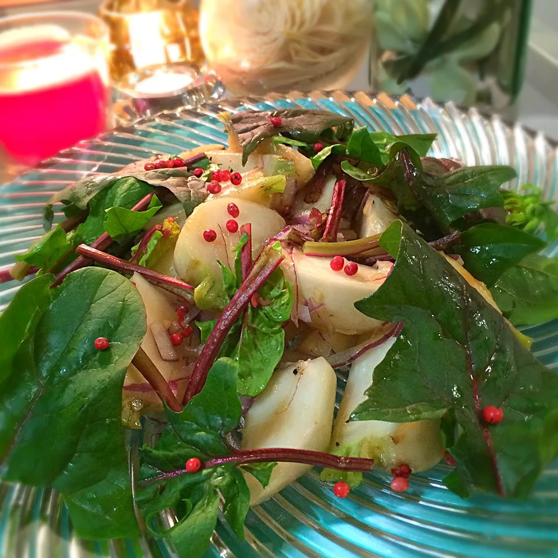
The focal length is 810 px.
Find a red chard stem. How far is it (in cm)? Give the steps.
Pixel: (230, 318)
Endpoints: (182, 404), (273, 248)
Size in the image = sqrt((273 - 182)**2 + (404 - 248)**2) = 181 px
True size ~ 5.4 cm
Distance = focal length * true size / size in the image = 810 * 5.4 / 181 = 24.2 cm
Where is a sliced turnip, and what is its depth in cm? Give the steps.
Pixel: (290, 420)
Endpoints: (252, 504), (319, 357)
Size in the image = sqrt((319 - 252)**2 + (504 - 357)**2) = 162 px
True size ~ 4.6 cm
Distance = focal length * true size / size in the image = 810 * 4.6 / 162 = 23.0 cm
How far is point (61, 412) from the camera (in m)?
0.219
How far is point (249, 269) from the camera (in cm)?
25.1
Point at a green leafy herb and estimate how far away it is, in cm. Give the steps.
Pixel: (437, 190)
Endpoints: (343, 170), (501, 197)
Size in the image = sqrt((501 - 343)**2 + (197 - 170)**2) = 160 px
True size ~ 5.4 cm
Distance = focal length * true size / size in the image = 810 * 5.4 / 160 = 27.3 cm
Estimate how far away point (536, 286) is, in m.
0.271
